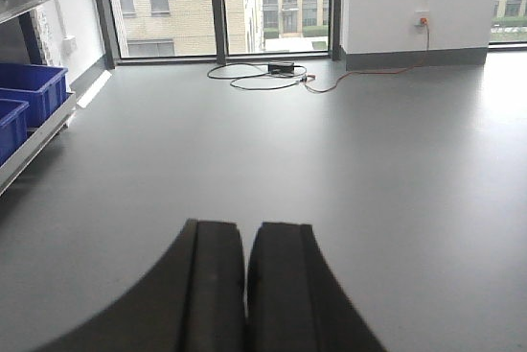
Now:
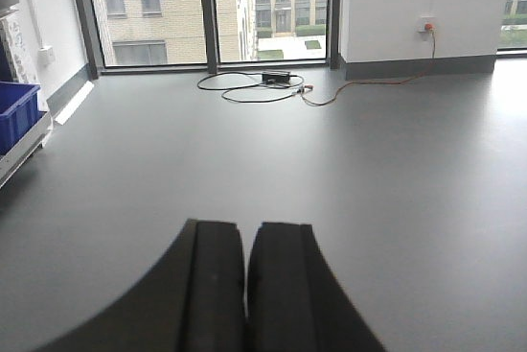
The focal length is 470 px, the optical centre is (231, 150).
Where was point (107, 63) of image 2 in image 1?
[123, 55]
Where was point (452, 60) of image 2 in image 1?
[446, 53]
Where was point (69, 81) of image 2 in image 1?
[88, 69]
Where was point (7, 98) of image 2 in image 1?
[40, 78]
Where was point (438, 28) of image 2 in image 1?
[432, 22]
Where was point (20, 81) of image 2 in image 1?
[48, 65]
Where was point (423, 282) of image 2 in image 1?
[402, 234]
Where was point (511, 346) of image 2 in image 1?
[473, 282]
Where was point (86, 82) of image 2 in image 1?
[104, 71]
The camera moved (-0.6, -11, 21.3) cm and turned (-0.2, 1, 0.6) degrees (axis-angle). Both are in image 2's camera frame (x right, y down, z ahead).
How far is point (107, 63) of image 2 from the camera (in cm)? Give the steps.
Same point in image 1: (123, 55)
Lens distortion: small
Without the rotation = (123, 55) rotated by (0.2, -1, -0.6) degrees = (113, 54)
Shift in y = 54 - 63 = -9 px, too small to triangulate
Depth by eye: about 331.0 cm
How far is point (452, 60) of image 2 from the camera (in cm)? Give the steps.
Same point in image 1: (446, 53)
Lens distortion: small
Without the rotation = (446, 53) rotated by (0.2, -1, -0.6) degrees = (435, 50)
Shift in x = 435 - 452 = -17 px
Pixels from centre = 435 - 231 = 204 px
Depth = (focal length * move right - pixels from centre * move ahead) / shift = (470 * (-0.6) - 204 * 21.3) / (-17) = (-282 - 4345.2) / (-17) = -4627.2 / (-17) = 272.2 cm
